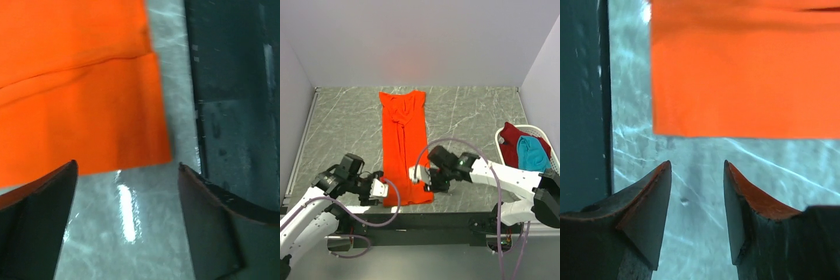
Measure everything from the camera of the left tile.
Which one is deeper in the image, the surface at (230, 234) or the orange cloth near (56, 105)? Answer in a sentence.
In terms of distance to the camera, between the orange cloth near (56, 105) and the surface at (230, 234) the larger belongs to the orange cloth near (56, 105).

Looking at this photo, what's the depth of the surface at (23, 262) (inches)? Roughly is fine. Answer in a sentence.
The surface at (23, 262) lies at roughly 3 inches from the camera.

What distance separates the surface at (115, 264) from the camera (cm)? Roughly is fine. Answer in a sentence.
The camera sees the surface at (115, 264) at a depth of 24 centimetres.

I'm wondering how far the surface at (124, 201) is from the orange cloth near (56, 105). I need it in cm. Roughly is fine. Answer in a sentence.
Between the orange cloth near (56, 105) and the surface at (124, 201), the distance is 12 centimetres.

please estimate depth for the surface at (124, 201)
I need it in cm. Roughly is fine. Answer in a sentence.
The surface at (124, 201) lies at roughly 23 centimetres from the camera.

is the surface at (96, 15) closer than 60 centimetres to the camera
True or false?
True.

